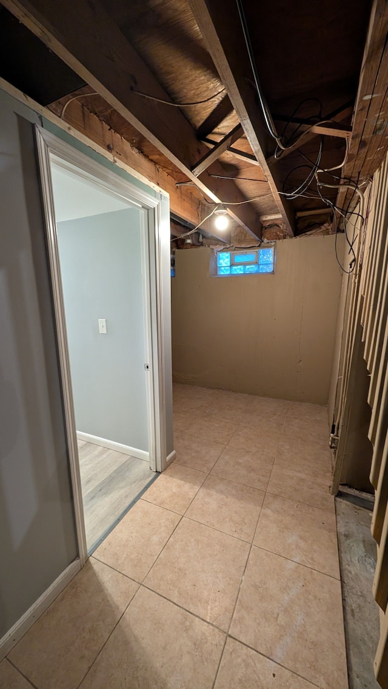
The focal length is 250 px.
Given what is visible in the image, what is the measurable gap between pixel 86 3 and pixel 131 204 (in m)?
0.91

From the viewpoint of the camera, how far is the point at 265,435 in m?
2.69

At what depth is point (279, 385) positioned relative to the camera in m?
3.59

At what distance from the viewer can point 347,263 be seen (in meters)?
2.63

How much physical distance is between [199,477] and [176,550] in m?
0.63

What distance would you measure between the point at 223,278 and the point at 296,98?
2.47 m

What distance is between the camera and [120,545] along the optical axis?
1.51 meters

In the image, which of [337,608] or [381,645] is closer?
[381,645]

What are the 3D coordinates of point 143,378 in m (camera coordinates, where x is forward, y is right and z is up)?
(2.13, -0.42, -0.29)

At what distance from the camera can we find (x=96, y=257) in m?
2.16

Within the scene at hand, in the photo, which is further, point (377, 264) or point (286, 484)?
point (286, 484)

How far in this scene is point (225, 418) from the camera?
3.09m

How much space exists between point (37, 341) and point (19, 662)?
4.29 feet

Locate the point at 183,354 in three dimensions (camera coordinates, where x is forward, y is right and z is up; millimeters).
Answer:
(4180, -166, -166)

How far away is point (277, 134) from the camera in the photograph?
4.44 ft

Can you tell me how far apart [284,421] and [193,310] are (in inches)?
81.1

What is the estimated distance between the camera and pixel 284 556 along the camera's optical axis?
4.71ft

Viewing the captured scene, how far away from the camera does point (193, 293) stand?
3922mm

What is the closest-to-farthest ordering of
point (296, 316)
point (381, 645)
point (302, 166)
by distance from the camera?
point (381, 645), point (302, 166), point (296, 316)

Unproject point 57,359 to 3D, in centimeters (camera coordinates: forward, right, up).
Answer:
(118, -64, -7)

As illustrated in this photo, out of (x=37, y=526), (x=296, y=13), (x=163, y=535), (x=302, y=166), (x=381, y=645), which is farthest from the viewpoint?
(x=302, y=166)

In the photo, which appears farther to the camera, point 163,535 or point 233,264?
point 233,264

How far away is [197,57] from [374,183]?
992 mm
